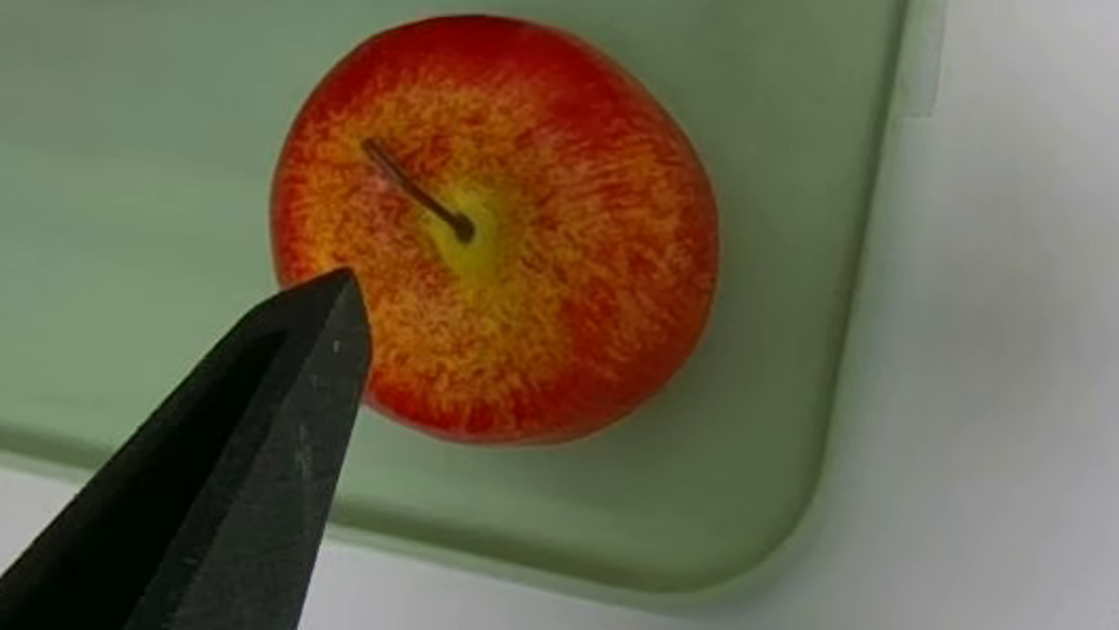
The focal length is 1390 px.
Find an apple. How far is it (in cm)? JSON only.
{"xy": [488, 169], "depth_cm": 23.0}
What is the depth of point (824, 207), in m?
0.288
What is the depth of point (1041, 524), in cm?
27.5
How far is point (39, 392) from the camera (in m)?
0.319
